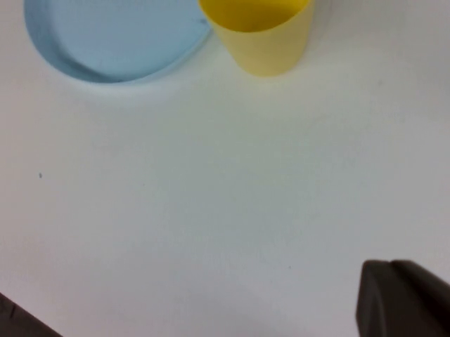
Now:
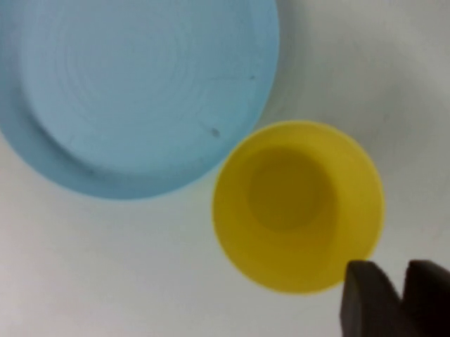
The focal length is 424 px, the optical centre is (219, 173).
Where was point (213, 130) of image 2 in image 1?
[201, 21]
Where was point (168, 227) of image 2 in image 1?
[186, 101]
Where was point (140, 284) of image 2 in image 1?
[176, 152]
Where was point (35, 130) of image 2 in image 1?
[74, 66]
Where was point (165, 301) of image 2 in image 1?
[199, 158]
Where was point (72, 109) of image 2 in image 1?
[97, 45]
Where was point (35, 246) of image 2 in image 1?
[90, 151]
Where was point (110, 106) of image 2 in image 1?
[123, 32]
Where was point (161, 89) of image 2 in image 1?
[156, 8]
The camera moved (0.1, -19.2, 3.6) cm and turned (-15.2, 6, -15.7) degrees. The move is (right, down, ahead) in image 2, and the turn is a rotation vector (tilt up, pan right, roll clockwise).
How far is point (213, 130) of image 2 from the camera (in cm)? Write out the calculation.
Same point in image 1: (201, 21)
Lens distortion: small
Without the rotation = (201, 21) rotated by (15.2, -6, 15.7) degrees = (216, -128)
Parallax in y = -128 - 130 = -258 px
Pixels from centre = -128 - 173 = -301 px
Depth = (focal length · move down - pixels from centre · move ahead) / parallax = (424 · (-19.2) - (-301) · 3.6) / (-258) = (-8140.8 - (-1083.6)) / (-258) = -7057.2 / (-258) = 27.4 cm
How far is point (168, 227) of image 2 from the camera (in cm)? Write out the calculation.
Same point in image 1: (186, 101)
Lens distortion: small
Without the rotation = (186, 101) rotated by (15.2, -6, 15.7) degrees = (176, -37)
Parallax in y = -37 - 227 = -264 px
Pixels from centre = -37 - 173 = -210 px
Depth = (focal length · move down - pixels from centre · move ahead) / parallax = (424 · (-19.2) - (-210) · 3.6) / (-264) = (-8140.8 - (-756)) / (-264) = -7384.8 / (-264) = 28.0 cm
